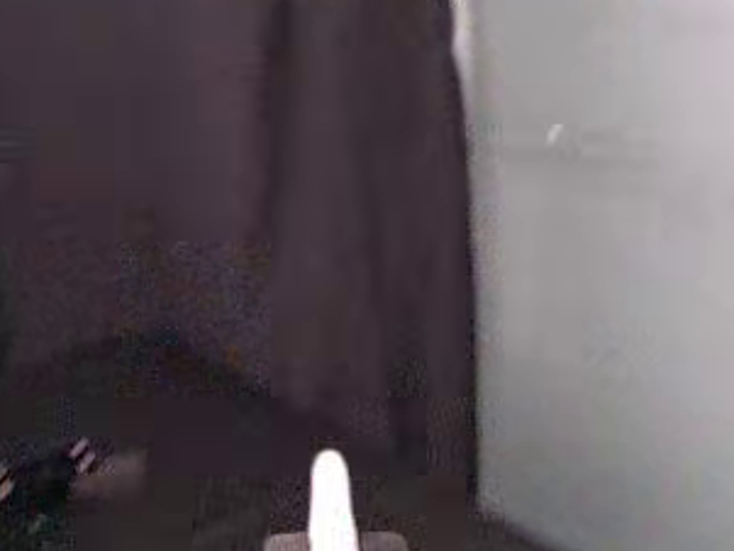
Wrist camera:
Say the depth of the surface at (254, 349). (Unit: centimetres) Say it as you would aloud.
Ninety-nine centimetres.

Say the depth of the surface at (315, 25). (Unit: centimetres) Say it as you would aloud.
Ninety centimetres.

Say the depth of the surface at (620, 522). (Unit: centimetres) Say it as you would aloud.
Ninety-seven centimetres.

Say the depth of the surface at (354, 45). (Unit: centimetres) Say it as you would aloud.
Ninety-one centimetres.

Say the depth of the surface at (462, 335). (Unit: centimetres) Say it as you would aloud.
One hundred centimetres.

